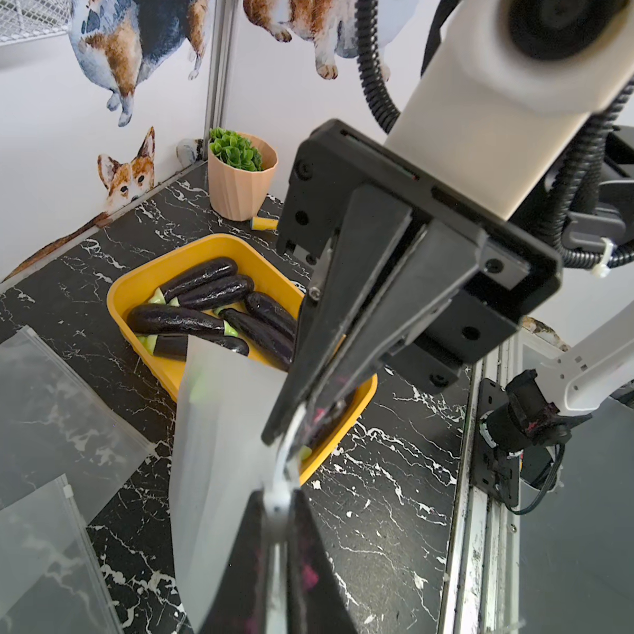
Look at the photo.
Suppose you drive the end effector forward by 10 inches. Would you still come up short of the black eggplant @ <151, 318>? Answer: yes
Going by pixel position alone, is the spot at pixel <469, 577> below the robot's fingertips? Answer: Yes.
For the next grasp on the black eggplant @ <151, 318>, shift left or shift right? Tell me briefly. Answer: Confirmed: left.
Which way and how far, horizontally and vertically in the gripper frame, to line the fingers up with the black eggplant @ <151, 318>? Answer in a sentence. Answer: It's 7.1 inches left and 5.9 inches down.
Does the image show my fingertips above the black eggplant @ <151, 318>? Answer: No.
